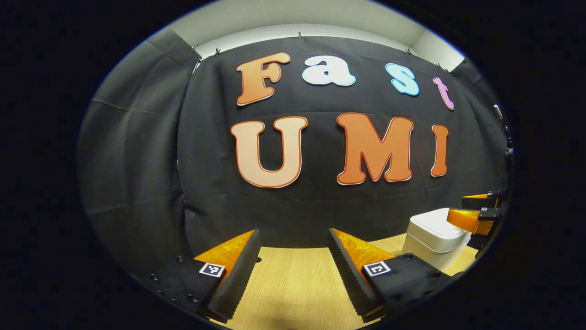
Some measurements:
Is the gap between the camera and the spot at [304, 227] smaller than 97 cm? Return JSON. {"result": true}
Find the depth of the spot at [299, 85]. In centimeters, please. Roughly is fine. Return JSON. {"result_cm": 49}
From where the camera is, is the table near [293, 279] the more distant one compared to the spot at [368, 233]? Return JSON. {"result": false}
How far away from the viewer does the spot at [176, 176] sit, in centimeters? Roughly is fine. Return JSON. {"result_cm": 40}
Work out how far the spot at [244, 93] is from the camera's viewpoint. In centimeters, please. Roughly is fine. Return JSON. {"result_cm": 51}
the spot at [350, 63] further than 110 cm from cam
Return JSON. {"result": false}
